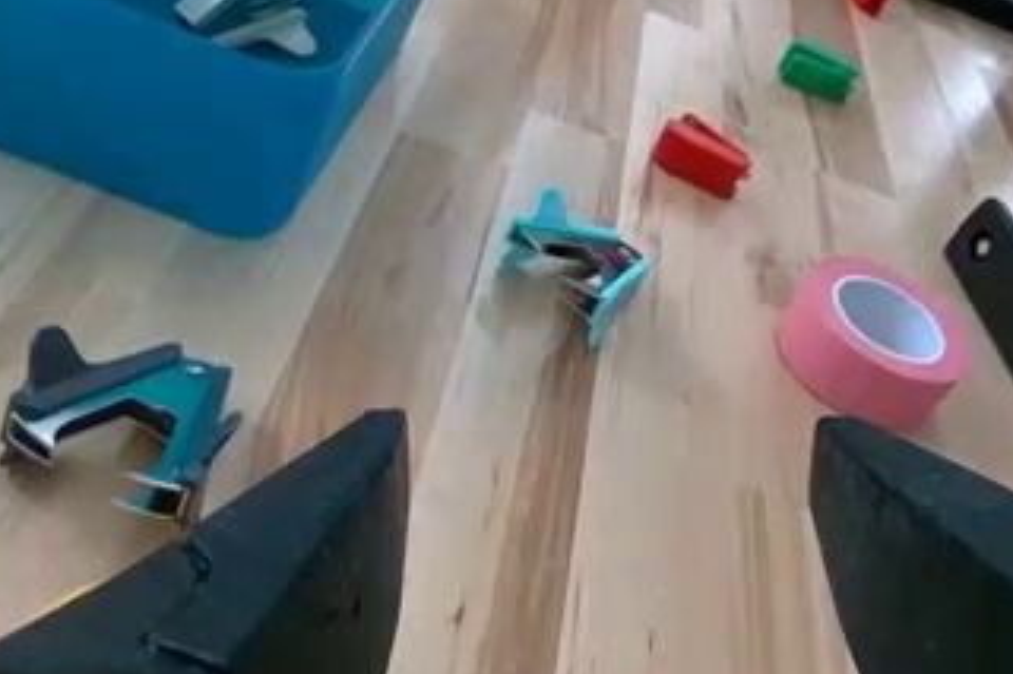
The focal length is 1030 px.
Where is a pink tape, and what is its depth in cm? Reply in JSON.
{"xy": [872, 340], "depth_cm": 35.9}
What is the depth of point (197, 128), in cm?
28.3
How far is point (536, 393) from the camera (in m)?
0.31
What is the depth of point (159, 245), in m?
0.30
